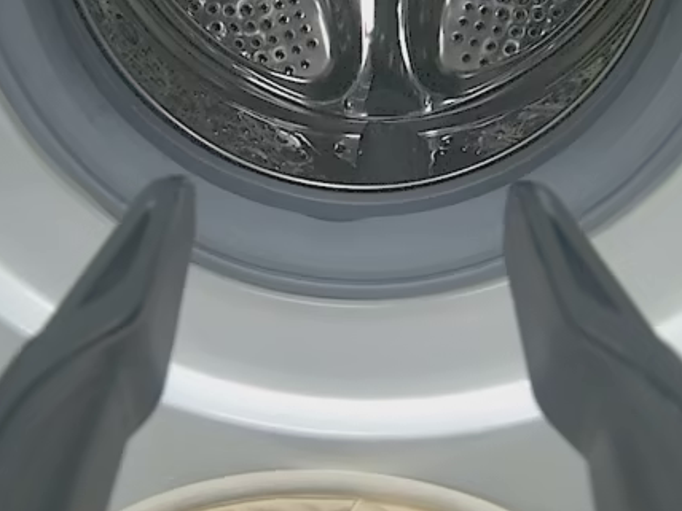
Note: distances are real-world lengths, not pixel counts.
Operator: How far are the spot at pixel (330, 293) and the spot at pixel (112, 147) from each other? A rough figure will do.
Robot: Close to 13 cm.
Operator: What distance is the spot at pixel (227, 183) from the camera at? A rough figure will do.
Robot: Maybe 42 cm.
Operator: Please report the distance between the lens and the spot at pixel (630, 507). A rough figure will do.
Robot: I'd estimate 7 cm.
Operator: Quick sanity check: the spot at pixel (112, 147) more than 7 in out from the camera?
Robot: Yes
